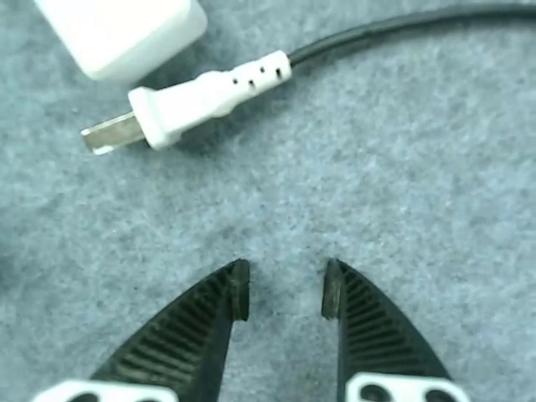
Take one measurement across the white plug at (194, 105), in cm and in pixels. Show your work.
Real size ~ 5.2 cm
Edges: (83, 135), (281, 83)
Apparent size = sqrt((281 - 83)**2 + (135 - 83)**2) = 205 px
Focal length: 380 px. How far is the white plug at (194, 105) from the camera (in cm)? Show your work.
Depth = focal length * real size / apparent size = 380 * 5.2 / 205 = 9.6 cm
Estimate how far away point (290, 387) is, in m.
0.135
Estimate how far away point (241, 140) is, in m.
0.109
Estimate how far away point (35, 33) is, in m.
0.102
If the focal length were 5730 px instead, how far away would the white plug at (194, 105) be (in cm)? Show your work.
Depth = focal length * real size / apparent size = 5730 * 5.2 / 205 = 145.3 cm
